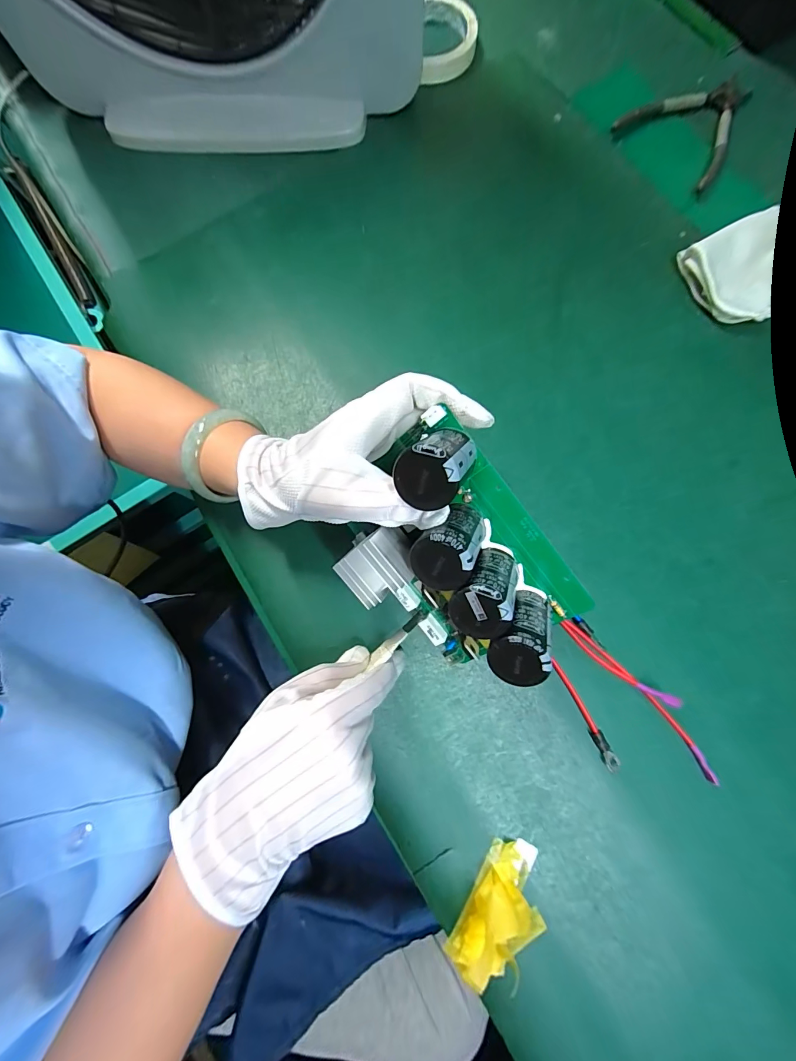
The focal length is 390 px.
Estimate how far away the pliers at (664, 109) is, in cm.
38.3
